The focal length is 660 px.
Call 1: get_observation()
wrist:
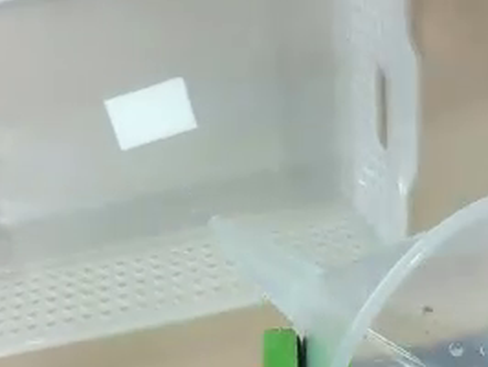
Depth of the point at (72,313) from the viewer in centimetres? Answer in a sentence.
That's 41.0 centimeters.
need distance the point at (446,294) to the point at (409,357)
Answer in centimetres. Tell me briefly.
Just about 2.2 centimeters.
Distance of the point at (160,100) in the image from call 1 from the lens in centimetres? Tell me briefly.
41.4 centimeters, roughly.
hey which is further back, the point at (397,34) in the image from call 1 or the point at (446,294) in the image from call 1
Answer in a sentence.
I'd go with the point at (397,34) in the image from call 1.
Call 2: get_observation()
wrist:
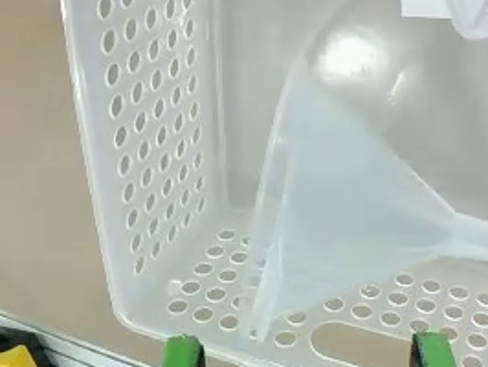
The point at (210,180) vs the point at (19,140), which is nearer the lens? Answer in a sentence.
I'd say the point at (210,180).
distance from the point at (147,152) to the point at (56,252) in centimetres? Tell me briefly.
Around 17.2 centimeters, point to point.
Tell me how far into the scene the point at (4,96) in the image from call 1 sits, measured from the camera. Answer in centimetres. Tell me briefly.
39.3 centimeters from the camera.
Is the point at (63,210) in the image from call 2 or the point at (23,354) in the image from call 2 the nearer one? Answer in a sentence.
Pretty sure it's the point at (63,210) in the image from call 2.
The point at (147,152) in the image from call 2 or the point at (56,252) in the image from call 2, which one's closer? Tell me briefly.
Closer: the point at (147,152) in the image from call 2
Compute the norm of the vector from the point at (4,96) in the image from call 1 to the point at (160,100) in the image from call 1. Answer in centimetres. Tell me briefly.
About 9.8 centimeters.
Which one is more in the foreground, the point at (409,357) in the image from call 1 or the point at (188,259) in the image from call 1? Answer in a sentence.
The point at (409,357) in the image from call 1 is closer.
